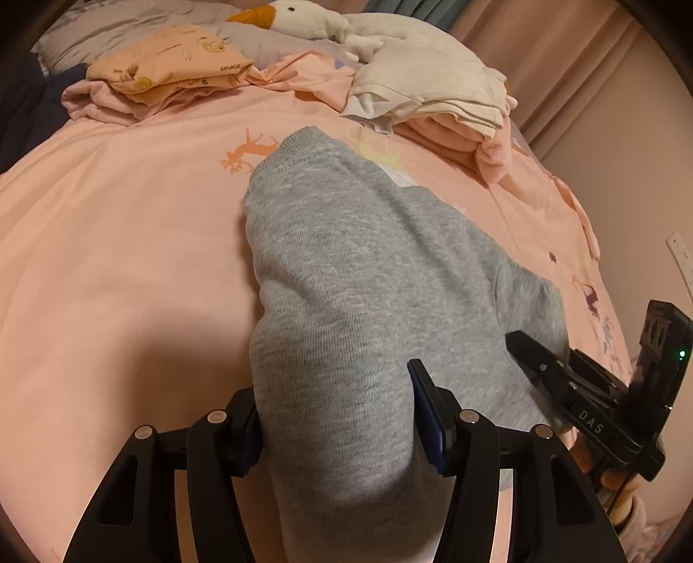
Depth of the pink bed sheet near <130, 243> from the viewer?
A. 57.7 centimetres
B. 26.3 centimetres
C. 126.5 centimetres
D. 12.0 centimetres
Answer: D
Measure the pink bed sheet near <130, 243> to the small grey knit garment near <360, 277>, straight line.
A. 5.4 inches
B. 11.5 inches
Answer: A
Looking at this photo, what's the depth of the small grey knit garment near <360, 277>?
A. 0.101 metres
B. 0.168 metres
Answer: A
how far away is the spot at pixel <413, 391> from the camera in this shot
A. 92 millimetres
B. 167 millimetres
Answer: A
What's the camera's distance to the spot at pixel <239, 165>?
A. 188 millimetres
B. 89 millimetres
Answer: A
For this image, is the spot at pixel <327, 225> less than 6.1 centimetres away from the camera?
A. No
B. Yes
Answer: A
